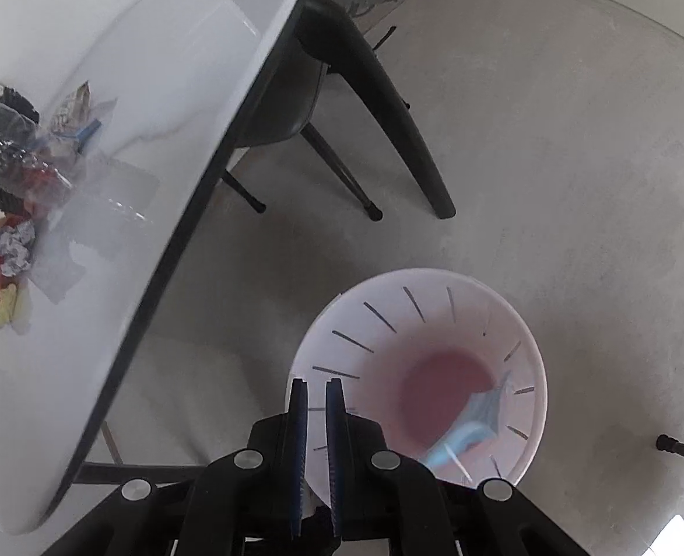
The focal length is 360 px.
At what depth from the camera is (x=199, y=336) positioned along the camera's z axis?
1148 millimetres

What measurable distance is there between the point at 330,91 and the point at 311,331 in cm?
119.5

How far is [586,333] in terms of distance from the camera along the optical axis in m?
0.682

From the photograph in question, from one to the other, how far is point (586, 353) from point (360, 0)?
1.832 meters

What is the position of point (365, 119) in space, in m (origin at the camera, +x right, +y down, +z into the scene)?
(0.088, -0.539, 1.143)

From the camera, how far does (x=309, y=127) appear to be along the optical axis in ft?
2.339

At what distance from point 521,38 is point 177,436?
190.7 centimetres

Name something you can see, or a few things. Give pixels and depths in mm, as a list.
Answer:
- pale pink slotted plastic bin [418,377]: 511 mm

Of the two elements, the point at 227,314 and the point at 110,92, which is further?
the point at 227,314

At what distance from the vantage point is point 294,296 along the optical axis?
1.035 m

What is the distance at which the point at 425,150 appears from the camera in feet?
2.239

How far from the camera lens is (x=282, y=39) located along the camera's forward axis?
20.3 centimetres

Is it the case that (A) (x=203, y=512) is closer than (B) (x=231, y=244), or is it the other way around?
(A) (x=203, y=512)

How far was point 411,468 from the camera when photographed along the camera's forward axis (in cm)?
7.6

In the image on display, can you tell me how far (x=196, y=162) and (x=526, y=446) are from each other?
0.329m

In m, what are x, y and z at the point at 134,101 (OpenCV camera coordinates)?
(-0.190, -0.171, 0.267)

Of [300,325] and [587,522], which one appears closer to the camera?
[587,522]

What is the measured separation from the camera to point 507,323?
0.309 metres
